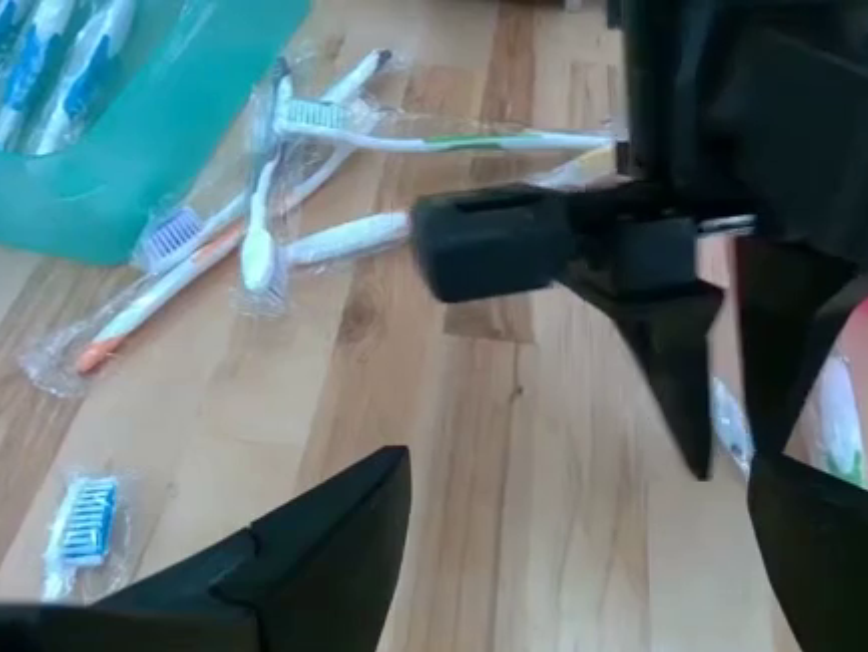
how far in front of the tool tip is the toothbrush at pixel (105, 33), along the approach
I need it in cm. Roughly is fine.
about 29 centimetres
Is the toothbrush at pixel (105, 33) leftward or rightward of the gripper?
left
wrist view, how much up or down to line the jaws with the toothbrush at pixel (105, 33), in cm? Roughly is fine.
up 10 centimetres
